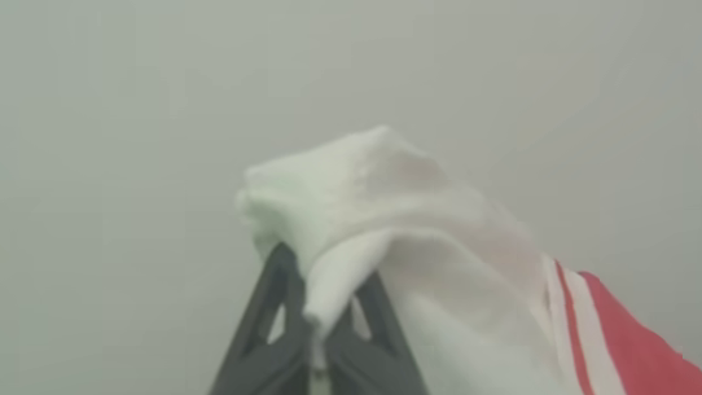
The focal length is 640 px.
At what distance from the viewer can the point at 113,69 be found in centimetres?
39.0

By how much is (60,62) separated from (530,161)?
30.9 cm

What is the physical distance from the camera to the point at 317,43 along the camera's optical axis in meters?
0.397

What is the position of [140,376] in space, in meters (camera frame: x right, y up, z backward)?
(-0.151, -0.128, -0.450)

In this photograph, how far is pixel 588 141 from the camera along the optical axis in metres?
0.435

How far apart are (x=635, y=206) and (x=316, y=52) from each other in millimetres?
250

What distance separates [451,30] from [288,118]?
11.7 cm

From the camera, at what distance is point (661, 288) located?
47.4cm

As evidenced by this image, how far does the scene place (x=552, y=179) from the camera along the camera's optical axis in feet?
1.443

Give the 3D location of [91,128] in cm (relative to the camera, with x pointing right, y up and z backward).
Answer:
(-16.4, 4.3, -39.8)

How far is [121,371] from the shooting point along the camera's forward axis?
447 millimetres

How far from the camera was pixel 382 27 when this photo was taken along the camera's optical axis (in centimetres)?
39.8

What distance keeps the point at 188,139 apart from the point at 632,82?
296mm

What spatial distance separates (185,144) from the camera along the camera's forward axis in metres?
0.407

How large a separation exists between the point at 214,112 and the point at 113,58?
0.068 m

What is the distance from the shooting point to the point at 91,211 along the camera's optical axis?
1.352 ft

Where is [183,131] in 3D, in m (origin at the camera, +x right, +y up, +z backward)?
(-0.107, 0.042, -0.405)
